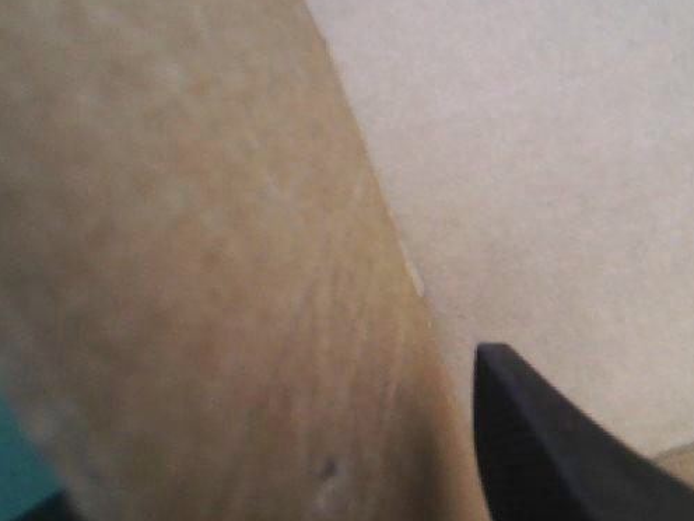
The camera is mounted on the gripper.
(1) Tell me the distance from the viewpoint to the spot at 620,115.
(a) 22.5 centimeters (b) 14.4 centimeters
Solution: (b)
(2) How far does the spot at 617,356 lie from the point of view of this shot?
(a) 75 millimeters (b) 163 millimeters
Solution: (b)
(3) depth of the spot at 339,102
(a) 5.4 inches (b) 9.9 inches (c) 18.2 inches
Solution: (a)
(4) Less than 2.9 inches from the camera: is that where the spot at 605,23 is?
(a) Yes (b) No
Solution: (b)
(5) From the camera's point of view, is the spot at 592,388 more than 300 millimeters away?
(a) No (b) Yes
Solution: (a)
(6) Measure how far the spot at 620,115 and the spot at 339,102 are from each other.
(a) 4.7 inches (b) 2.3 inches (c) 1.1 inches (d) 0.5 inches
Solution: (b)
